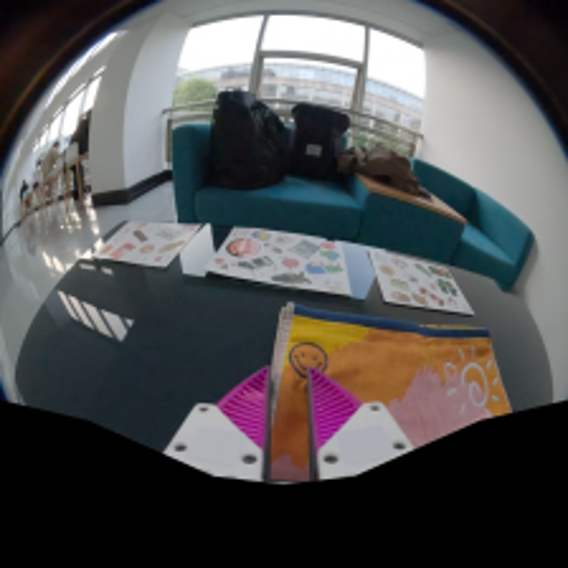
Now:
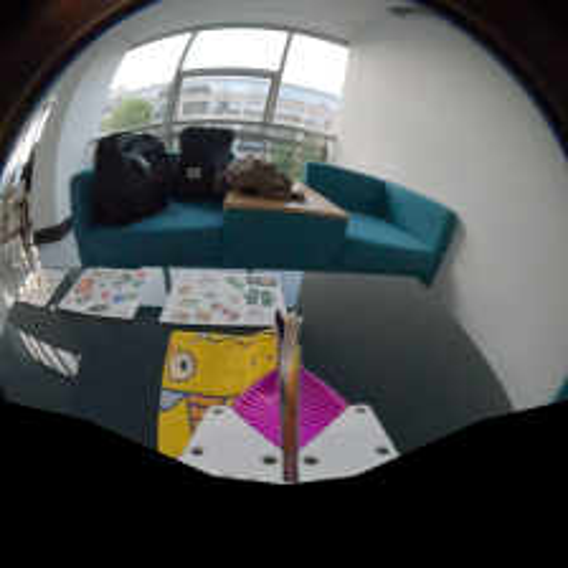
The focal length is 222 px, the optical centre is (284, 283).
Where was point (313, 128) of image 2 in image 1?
[400, 123]
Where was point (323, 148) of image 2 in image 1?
[411, 144]
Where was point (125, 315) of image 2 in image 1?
[340, 291]
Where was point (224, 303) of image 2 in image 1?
[427, 288]
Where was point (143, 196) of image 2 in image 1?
[269, 163]
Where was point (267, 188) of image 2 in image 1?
[402, 180]
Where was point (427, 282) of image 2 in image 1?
[505, 293]
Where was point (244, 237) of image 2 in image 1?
[383, 223]
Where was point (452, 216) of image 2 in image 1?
[531, 236]
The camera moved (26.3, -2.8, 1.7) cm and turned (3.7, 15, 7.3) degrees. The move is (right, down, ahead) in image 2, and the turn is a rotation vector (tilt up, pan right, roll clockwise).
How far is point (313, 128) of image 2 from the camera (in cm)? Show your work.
Match in image 1: (400, 123)
Lens distortion: too large to triangulate
Estimated depth ≈ 226.1 cm
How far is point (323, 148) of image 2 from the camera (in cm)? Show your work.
Match in image 1: (411, 144)
Lens distortion: too large to triangulate
Estimated depth ≈ 238.9 cm
